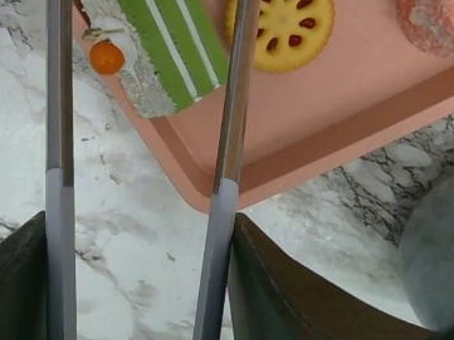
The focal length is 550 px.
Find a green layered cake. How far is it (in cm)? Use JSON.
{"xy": [157, 47], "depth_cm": 20.3}
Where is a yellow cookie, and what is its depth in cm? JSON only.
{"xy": [294, 28], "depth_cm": 22.6}
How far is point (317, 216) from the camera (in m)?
0.287
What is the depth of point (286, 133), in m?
0.252
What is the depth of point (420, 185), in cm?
28.0
